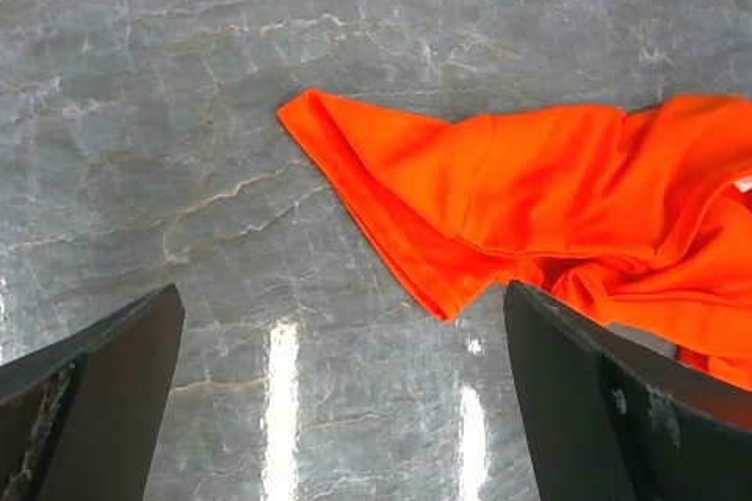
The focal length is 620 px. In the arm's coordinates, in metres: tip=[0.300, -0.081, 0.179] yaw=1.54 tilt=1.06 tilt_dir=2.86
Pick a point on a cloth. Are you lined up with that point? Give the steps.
Cloth: at (680, 219)
Where the gripper would land if lowered straight down: (210, 299)
Offset right in the image ~ 0.276 m
Offset up in the image ~ 0.046 m
Image right, in the arm's axes = (cos(yaw), sin(yaw)) = (cos(1.54), sin(1.54)) = (0.031, 1.000)
Image up, in the arm's axes = (-sin(yaw), cos(yaw)) = (-1.000, 0.031)
Move = offset right * image right + offset up * image up = 0.276 * (0.031, 1.000) + 0.046 * (-1.000, 0.031) = (-0.037, 0.277) m
Goal = tip + move = (0.300, -0.081) + (-0.037, 0.277) = (0.263, 0.196) m
Length of the move = sqrt((-0.037)**2 + 0.277**2) = 0.279 m
Lined up (within 0.02 m)? 0.279 >= 0.02, so no
